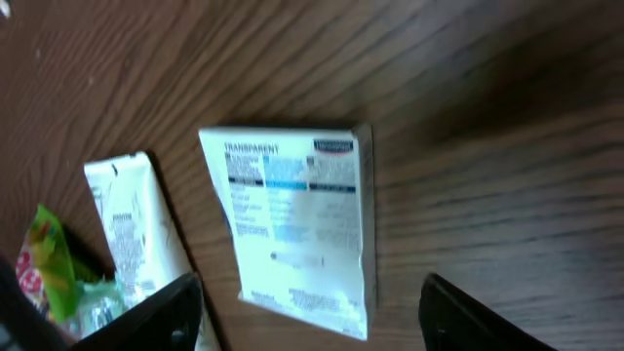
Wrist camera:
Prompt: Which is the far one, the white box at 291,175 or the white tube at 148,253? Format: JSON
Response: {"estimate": "white tube"}

